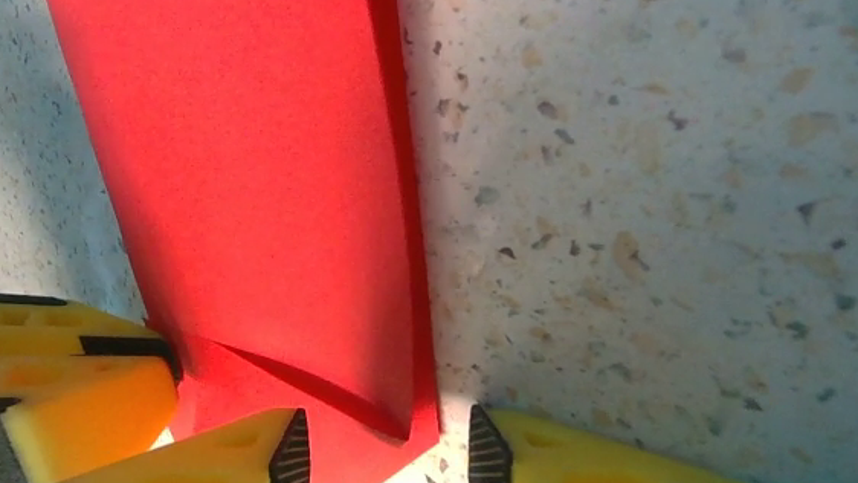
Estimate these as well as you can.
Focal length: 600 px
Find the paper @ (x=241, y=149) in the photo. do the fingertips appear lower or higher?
Lower.

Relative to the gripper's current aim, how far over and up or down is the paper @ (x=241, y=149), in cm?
Left: 2.7cm; up: 3.5cm.

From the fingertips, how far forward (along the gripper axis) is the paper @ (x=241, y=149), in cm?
3.6cm.

